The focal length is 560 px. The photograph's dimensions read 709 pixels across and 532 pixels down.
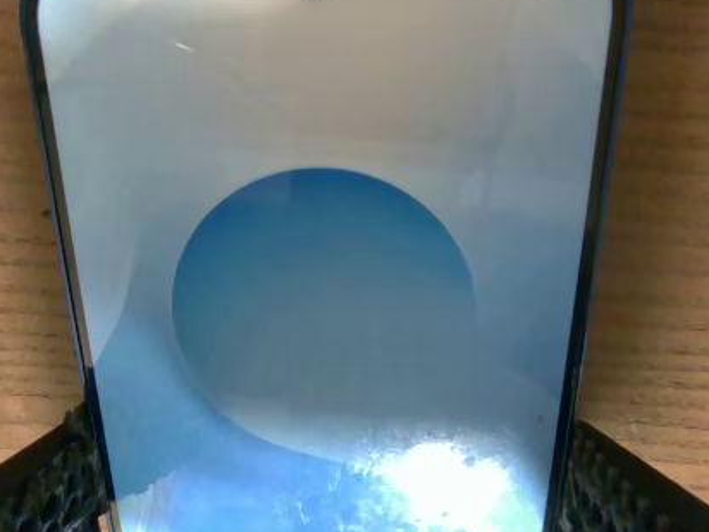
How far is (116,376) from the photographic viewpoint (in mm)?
82

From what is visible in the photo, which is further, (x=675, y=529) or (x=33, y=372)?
(x=33, y=372)

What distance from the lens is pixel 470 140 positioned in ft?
0.235

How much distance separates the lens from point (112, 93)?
69 millimetres

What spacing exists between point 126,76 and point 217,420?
0.051m

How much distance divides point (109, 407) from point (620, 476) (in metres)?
0.074

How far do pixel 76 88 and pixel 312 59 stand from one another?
0.030 metres

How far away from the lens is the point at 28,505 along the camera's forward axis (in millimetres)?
70

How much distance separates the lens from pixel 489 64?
0.068 meters

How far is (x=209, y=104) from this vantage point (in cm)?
7.0

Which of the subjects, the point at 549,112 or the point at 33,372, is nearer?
the point at 549,112

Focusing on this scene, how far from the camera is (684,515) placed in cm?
6.6

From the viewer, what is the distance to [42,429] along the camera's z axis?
0.097 meters

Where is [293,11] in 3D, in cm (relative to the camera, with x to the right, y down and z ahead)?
(-0.7, -3.1, 6.6)

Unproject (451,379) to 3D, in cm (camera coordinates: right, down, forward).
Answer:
(1.4, 1.7, 8.3)

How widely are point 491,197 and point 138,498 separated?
0.073 m

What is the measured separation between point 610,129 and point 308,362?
0.051 metres

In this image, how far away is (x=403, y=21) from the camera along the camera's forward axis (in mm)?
67

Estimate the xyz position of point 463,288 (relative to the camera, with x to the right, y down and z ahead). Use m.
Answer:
(0.015, 0.003, 0.078)
